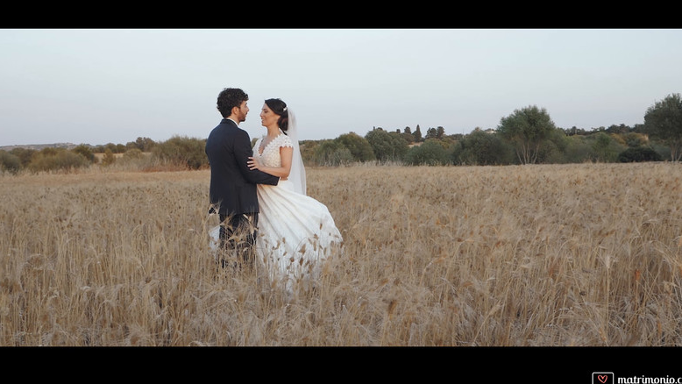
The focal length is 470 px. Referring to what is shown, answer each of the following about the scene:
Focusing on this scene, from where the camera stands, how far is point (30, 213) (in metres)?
6.99

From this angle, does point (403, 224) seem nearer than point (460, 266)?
No

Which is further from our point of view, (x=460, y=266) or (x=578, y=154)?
(x=578, y=154)

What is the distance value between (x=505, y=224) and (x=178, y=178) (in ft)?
41.8

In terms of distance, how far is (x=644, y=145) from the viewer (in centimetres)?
4134

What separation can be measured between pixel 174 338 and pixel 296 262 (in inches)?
64.1

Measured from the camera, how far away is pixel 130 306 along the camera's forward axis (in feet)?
11.1

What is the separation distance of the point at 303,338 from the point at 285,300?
0.97m

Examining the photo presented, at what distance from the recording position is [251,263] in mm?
4732

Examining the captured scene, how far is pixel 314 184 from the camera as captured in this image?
37.6 feet

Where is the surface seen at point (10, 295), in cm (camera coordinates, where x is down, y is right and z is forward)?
(82, -262, 370)

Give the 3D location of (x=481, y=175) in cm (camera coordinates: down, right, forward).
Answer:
(-47, 405, 1358)

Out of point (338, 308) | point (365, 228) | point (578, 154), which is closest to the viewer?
point (338, 308)

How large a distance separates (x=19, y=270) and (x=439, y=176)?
438 inches

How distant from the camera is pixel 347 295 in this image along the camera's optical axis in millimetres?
3704

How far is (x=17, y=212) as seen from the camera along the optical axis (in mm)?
6868

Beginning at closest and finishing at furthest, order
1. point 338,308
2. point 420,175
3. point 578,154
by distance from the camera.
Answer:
1. point 338,308
2. point 420,175
3. point 578,154

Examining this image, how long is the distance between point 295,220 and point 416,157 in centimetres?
3364

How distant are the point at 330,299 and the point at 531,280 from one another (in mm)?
2035

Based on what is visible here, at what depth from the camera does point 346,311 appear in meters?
3.25

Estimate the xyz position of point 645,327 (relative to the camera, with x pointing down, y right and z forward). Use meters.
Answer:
(0.98, 2.21, 3.44)

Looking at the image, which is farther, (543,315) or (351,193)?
(351,193)

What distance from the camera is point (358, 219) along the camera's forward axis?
6671 millimetres
